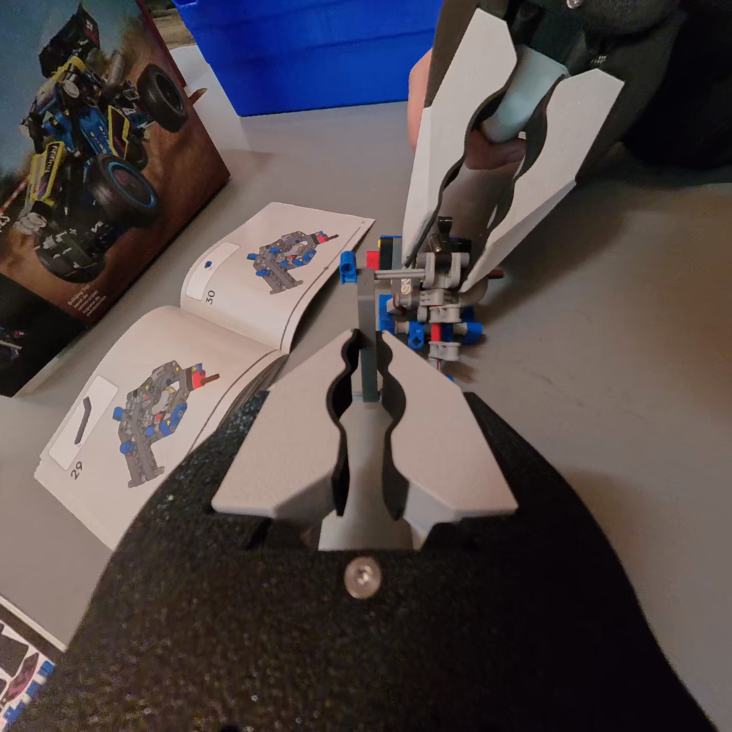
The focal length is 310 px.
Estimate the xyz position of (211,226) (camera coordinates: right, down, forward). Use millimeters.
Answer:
(-139, -126, 277)

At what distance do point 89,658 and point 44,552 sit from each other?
189mm

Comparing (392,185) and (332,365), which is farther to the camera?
(392,185)

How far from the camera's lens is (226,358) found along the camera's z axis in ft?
0.613

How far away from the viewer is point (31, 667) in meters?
0.142

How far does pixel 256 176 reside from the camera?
11.95 inches

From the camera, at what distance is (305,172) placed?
0.962 feet

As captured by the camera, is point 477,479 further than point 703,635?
No

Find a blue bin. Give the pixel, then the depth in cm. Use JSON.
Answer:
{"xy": [317, 52], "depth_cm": 29.6}

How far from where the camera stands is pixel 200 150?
0.269m

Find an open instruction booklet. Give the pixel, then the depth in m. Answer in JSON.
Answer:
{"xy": [190, 356], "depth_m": 0.189}

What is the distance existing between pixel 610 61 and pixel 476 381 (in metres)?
0.146

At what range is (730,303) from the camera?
16.7 cm

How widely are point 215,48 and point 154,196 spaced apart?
0.189 m

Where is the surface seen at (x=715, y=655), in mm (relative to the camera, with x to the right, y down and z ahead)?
(124, 103, 109)

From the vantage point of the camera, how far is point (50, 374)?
0.738ft

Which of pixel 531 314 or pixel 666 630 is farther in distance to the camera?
pixel 531 314

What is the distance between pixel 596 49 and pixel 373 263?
0.126 meters

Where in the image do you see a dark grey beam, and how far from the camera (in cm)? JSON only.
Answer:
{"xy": [366, 301], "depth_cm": 13.7}

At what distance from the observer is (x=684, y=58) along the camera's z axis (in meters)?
0.172
